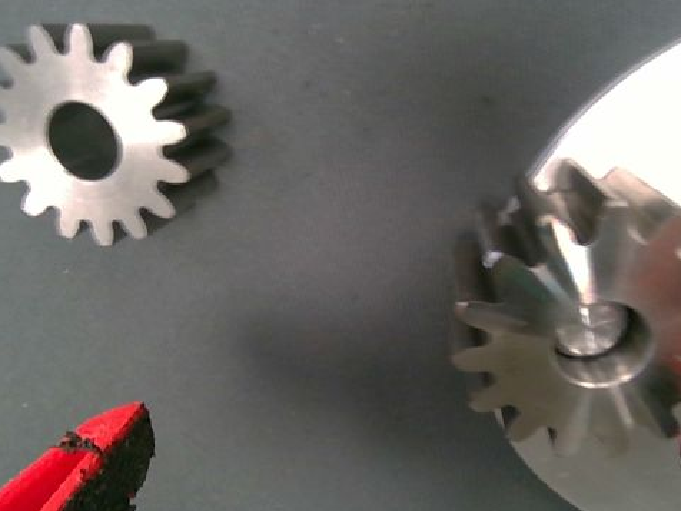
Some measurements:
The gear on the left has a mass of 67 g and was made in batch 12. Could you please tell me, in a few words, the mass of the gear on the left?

67 g

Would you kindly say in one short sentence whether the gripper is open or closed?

The gripper is open.

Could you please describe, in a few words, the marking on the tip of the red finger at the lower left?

A rough, black patch

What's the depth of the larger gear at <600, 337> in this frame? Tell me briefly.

9.3 cm, roughly.

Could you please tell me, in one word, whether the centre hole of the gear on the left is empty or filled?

Empty

